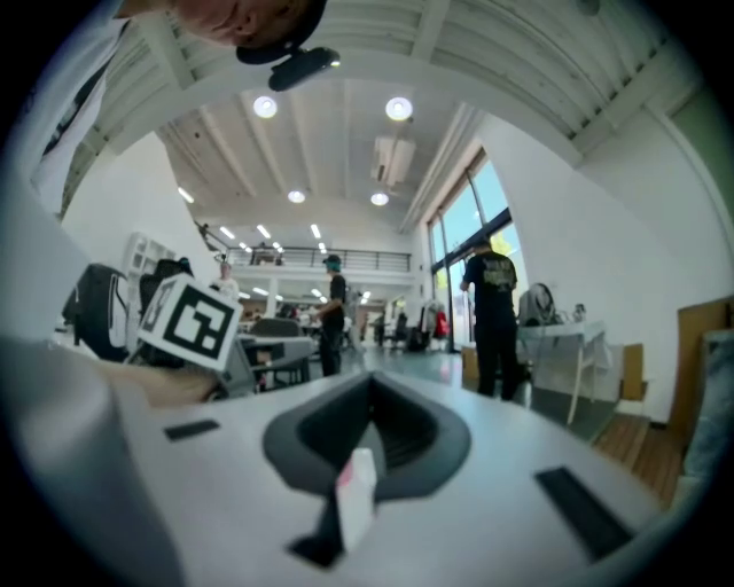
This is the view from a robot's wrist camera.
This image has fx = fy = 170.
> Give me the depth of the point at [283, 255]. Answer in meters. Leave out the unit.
6.346
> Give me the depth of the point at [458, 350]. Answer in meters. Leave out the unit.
3.924
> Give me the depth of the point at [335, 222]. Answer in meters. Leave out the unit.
6.289
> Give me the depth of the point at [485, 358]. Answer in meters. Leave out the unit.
1.189
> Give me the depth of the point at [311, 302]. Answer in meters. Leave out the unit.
7.018
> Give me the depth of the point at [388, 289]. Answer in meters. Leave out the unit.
6.726
